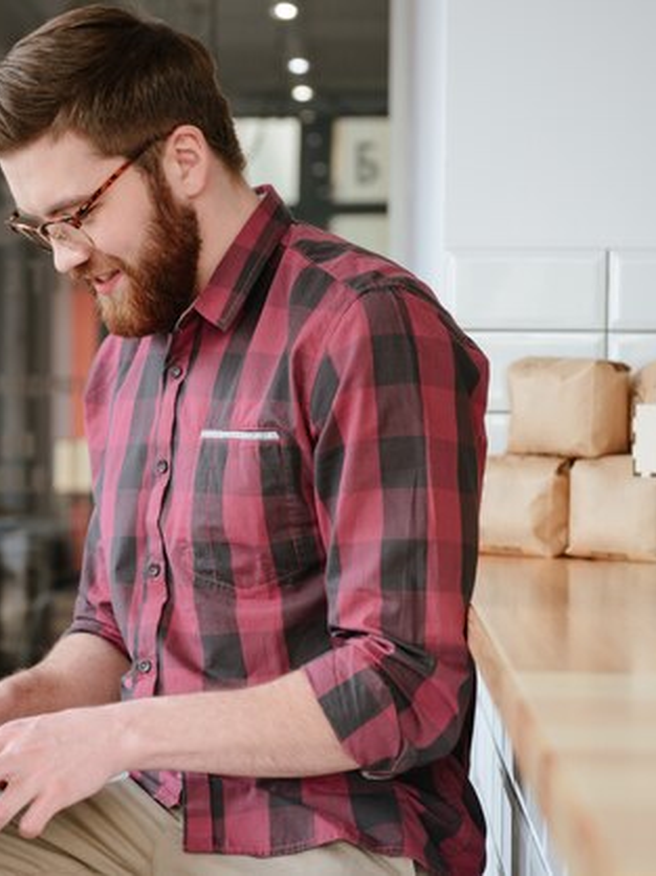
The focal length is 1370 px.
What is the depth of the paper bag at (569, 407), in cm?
211.1
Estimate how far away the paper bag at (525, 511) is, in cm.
207.8
